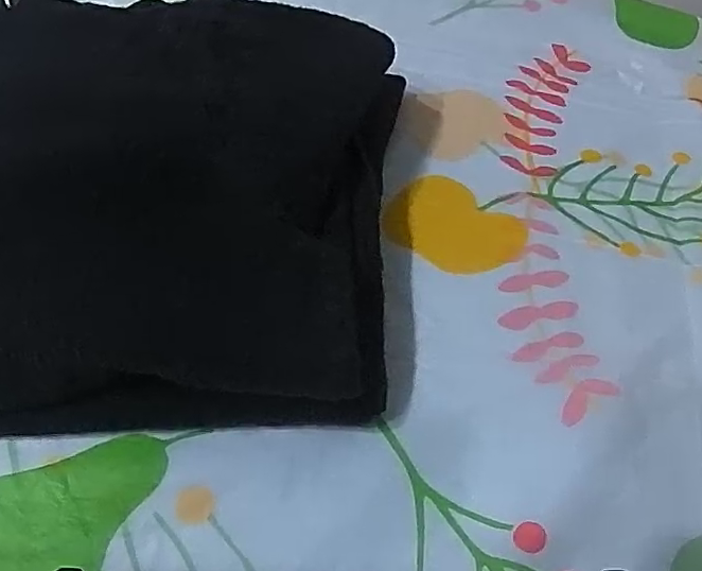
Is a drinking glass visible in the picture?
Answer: No, there is no drinking glass visible in the picture.
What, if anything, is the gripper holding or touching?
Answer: The gripper does not appear to be holding or touching anything in view.
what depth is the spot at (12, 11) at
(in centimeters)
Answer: 41.9 cm
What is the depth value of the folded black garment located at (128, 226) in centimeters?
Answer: 28.9 cm
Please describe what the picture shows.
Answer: The picture shows a folded black cloth item lying on a pale surface printed with colourful leaves, stems and rounded shapes.
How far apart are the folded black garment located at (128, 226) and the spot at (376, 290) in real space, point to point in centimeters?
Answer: 9.6 cm
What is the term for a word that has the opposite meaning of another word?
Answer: An antonym
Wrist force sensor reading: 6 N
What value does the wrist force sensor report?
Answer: The wrist force sensor reports 6 N.
